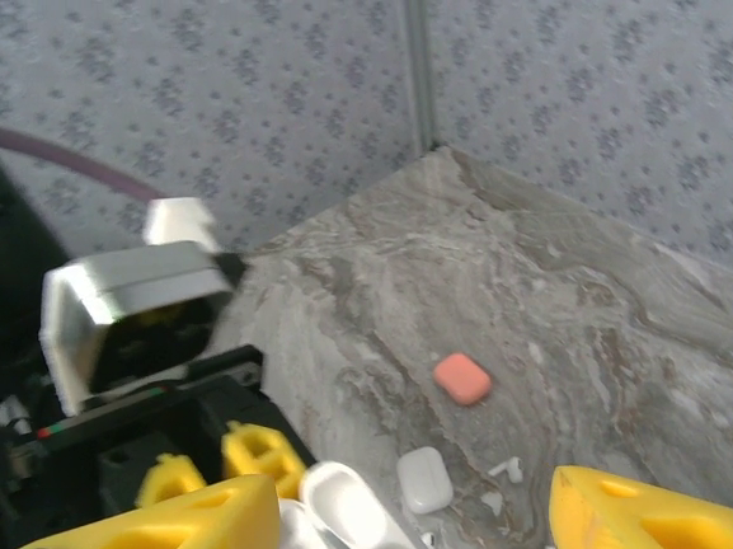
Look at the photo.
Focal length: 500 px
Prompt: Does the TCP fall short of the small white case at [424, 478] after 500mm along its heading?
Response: nope

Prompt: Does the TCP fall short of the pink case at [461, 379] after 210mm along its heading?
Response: yep

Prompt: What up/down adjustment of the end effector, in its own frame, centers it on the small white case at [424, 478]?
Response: down: 10.4in

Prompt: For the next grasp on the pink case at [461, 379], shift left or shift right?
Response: right

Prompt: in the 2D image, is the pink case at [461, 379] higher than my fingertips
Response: yep

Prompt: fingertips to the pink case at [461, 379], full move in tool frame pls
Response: right: 2.2in, down: 8.7in and forward: 14.6in

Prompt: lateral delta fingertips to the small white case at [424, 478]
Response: right: 0.6in

